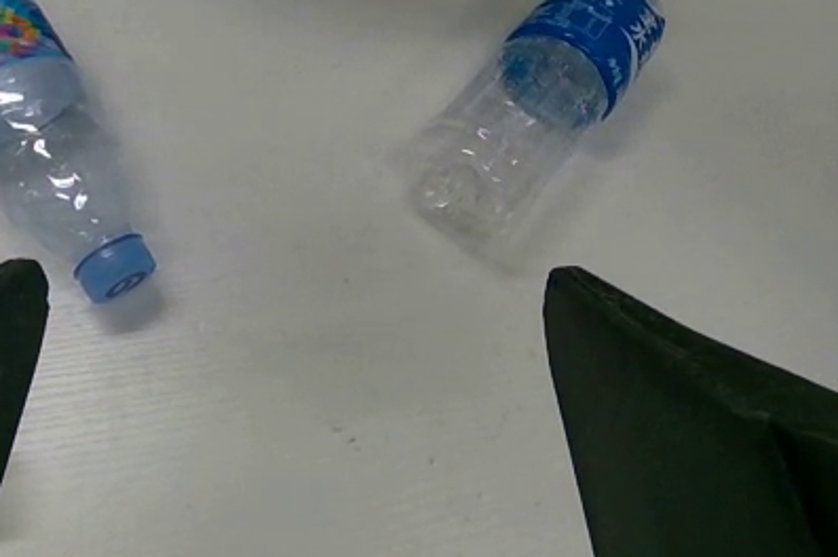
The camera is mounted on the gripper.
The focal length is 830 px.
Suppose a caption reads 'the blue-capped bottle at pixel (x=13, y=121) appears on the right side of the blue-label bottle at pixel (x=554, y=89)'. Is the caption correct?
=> no
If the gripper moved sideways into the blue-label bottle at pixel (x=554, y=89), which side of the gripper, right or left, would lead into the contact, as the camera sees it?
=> right
